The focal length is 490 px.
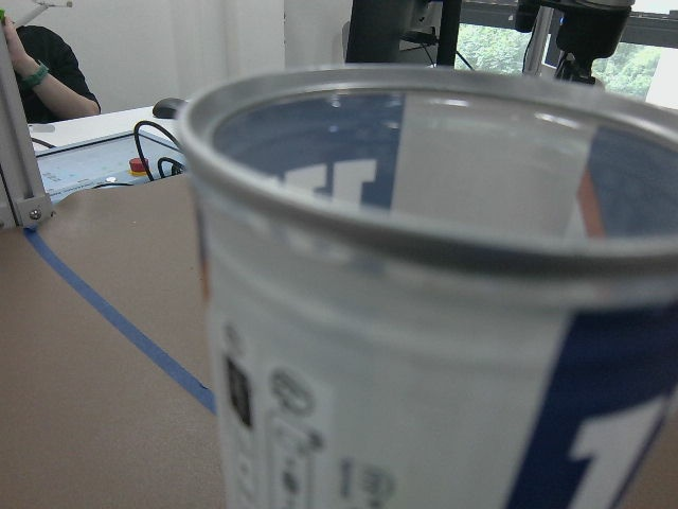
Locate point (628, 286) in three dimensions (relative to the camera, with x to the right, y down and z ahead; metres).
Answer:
(0.044, 0.005, 0.075)

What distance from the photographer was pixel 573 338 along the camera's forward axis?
75 millimetres

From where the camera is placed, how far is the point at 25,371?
310mm

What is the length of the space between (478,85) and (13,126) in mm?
413

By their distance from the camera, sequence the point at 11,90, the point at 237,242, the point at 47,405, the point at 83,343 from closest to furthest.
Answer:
1. the point at 237,242
2. the point at 47,405
3. the point at 83,343
4. the point at 11,90

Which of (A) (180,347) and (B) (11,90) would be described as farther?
(B) (11,90)

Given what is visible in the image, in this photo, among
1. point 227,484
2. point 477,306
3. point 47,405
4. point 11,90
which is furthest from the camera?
point 11,90

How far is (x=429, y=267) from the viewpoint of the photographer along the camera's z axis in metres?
0.073

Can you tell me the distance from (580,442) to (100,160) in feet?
2.902

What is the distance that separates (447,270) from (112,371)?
0.299 meters

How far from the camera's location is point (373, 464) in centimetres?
11.4

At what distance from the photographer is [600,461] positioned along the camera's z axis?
9.5 centimetres

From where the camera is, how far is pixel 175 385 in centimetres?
30.6

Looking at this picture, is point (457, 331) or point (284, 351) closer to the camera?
point (457, 331)

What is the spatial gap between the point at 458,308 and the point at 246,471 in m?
0.057

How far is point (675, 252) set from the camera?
3.09 inches

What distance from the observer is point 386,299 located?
78 millimetres

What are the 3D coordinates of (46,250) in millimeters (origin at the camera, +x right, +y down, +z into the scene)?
(-258, -5, 432)

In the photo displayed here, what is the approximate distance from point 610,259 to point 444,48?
3.681 feet

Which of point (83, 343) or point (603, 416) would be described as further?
point (83, 343)

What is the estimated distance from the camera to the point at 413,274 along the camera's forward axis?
7.4 centimetres

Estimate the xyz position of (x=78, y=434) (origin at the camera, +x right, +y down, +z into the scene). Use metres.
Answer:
(-0.144, 0.099, 0.272)
